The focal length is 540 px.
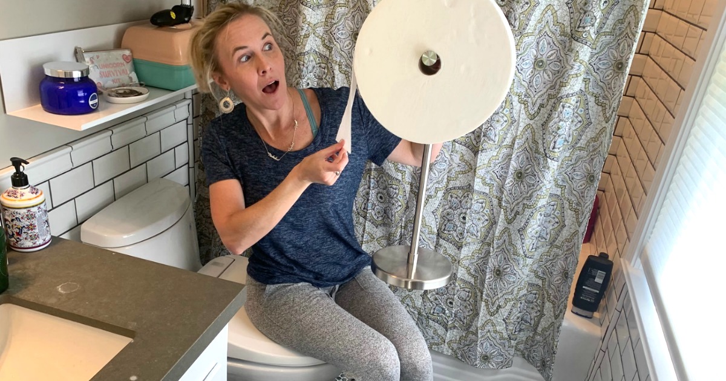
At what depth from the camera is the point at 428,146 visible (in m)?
0.87

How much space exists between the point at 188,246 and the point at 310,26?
72cm

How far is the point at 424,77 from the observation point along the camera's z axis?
2.40ft

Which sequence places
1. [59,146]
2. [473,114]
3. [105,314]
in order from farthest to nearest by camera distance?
[59,146], [105,314], [473,114]

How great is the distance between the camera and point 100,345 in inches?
33.9

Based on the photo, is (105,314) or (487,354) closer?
(105,314)

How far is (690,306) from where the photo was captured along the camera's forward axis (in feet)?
3.48

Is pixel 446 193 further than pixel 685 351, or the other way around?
pixel 446 193

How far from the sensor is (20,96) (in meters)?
1.08

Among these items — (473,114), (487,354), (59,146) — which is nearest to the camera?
(473,114)

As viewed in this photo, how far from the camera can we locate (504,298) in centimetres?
161

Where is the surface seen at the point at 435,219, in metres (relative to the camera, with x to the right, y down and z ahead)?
(0.22, 0.09, 1.60)

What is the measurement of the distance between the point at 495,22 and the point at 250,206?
0.69 meters

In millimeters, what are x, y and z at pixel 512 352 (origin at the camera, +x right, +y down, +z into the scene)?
(468, 510, 1680)

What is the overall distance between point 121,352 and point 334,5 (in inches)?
41.8

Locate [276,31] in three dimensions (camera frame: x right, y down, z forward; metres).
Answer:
(-0.22, -0.40, 1.34)

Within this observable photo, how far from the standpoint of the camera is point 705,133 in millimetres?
1175

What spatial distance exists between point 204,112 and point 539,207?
1.06m

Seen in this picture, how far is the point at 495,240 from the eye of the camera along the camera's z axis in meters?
1.55

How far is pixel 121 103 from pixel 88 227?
31 centimetres

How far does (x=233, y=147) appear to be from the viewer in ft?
4.19

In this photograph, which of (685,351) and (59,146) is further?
(59,146)

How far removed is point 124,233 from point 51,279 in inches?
13.1
